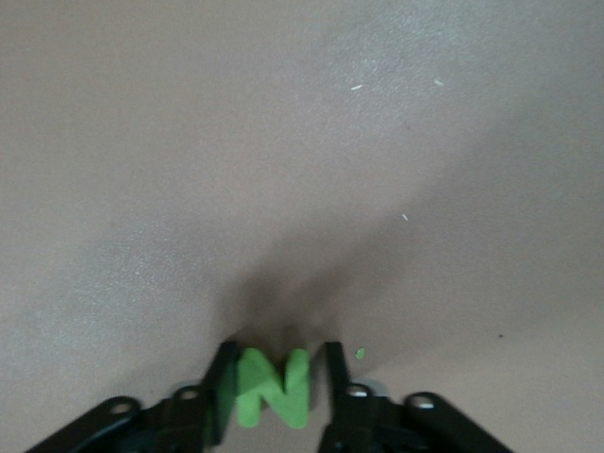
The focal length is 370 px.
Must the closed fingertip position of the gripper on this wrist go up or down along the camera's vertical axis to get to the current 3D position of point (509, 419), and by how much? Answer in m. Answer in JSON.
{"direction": "down", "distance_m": 0.024}

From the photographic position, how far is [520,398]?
0.156m

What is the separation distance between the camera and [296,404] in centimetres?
14.6

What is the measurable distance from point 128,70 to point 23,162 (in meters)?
0.058

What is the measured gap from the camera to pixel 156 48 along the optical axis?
0.457 feet

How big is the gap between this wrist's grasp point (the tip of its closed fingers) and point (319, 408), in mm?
26

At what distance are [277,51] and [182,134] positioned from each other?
49 millimetres

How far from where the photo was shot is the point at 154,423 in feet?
0.355

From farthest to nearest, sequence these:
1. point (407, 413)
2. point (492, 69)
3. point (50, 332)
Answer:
point (50, 332) > point (492, 69) > point (407, 413)

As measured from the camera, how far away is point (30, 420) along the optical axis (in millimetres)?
163

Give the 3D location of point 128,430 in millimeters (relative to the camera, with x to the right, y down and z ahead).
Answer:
(-50, 58, 103)

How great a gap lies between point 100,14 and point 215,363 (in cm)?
14.0

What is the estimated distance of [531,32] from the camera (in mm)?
135

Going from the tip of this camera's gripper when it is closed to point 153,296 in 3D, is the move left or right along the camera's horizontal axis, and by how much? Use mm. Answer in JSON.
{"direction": "left", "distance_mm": 53}

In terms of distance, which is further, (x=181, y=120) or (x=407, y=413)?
(x=181, y=120)

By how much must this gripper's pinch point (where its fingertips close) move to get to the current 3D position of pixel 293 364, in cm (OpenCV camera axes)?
(0.7, -0.6, -2.1)

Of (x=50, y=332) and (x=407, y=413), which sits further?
(x=50, y=332)

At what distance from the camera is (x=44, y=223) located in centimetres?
15.0

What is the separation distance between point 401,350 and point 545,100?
11.4cm

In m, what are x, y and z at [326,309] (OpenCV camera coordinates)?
(0.009, 0.034, 0.152)

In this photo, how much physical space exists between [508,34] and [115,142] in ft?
0.515

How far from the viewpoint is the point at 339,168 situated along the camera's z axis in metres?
0.144

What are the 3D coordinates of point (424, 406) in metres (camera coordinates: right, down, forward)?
(0.035, 0.051, 0.104)

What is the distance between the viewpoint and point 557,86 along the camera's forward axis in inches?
5.42

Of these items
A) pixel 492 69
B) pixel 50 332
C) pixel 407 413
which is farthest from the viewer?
pixel 50 332

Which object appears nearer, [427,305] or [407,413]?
[407,413]

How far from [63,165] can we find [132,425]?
0.342ft
